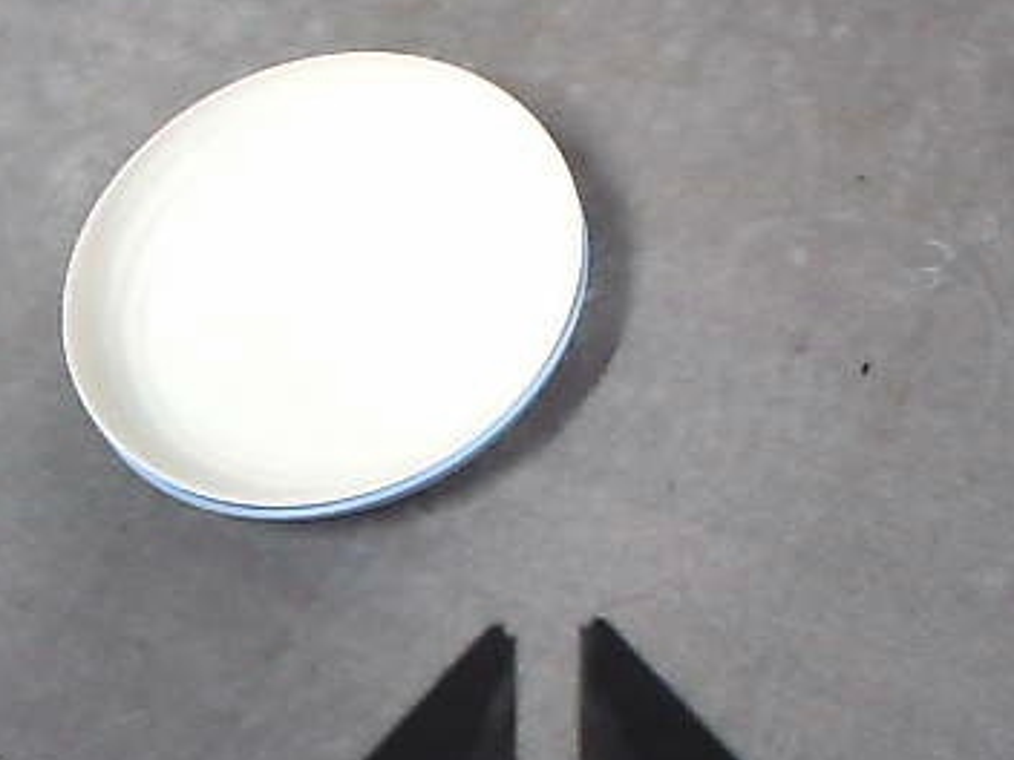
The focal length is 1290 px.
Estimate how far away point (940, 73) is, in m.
0.523
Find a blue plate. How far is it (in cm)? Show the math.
Location: (456, 453)
Edge pixels: (110, 447), (541, 124)
Size in pixels = √((541 - 110)² + (447 - 124)²) = 539 px
True size ≈ 20.0 cm
Depth = focal length × true size / size in pixels = 1290 × 20.0 / 539 = 47.9 cm
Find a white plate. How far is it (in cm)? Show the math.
Location: (324, 274)
Edge pixels: (93, 419), (561, 152)
Size in pixels = √((561 - 93)² + (419 - 152)²) = 539 px
True size ≈ 19.9 cm
Depth = focal length × true size / size in pixels = 1290 × 19.9 / 539 = 47.6 cm
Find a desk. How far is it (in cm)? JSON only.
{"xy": [980, 105], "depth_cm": 51.1}
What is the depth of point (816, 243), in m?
0.490
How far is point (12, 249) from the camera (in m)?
0.572
